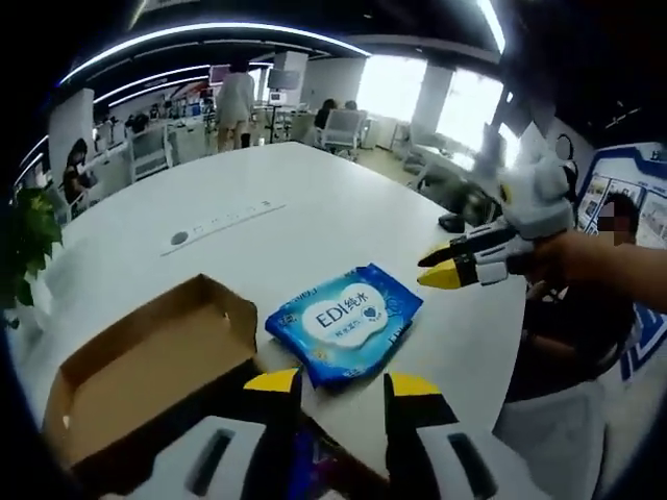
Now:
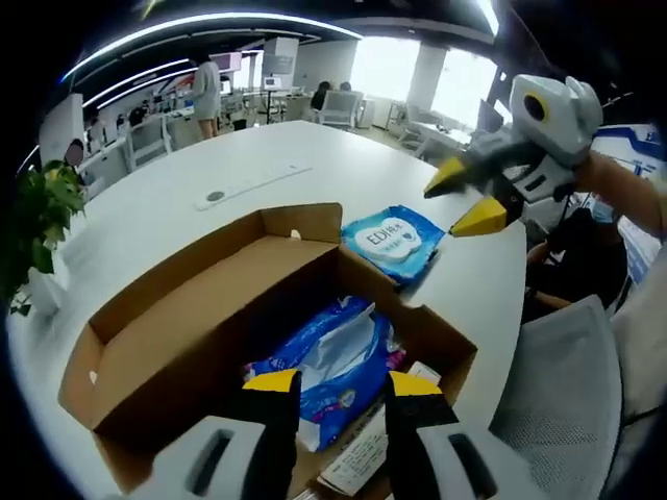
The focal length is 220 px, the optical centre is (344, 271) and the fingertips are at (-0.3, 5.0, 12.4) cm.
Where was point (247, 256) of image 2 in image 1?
[189, 330]
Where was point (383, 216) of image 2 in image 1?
[345, 282]
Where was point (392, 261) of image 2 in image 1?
[344, 350]
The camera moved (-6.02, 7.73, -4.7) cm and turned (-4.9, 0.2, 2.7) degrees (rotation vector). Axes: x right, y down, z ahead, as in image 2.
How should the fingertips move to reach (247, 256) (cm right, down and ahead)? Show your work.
Match in image 1: (189, 330)
Lens distortion: too large to triangulate
Depth ≈ 23.8 cm
Right of the camera ≈ -11.3 cm
Down from the camera ≈ -1.8 cm
Offset = (right, down, depth) - fingertips = (-11.3, -1.8, 23.8) - (-0.3, 5.0, 12.4) = (-11.0, -6.8, 11.4) cm
Between the fingers? no
